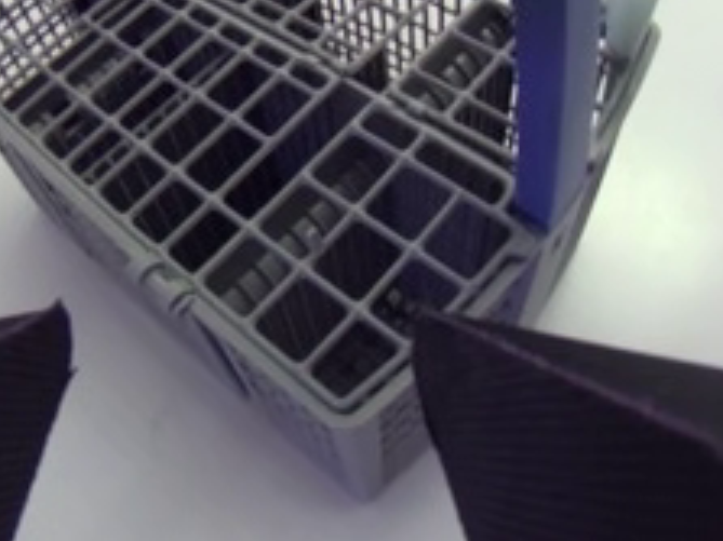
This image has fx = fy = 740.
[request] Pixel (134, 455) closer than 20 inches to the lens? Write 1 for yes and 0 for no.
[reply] 1
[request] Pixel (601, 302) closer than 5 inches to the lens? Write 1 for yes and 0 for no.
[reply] 0
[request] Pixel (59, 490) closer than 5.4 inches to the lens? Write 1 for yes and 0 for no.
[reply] 0
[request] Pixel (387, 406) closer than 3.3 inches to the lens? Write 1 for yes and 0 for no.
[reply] 0
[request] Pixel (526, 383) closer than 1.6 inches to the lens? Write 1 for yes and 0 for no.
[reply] 0
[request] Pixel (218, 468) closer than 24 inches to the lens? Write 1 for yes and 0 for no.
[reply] 1
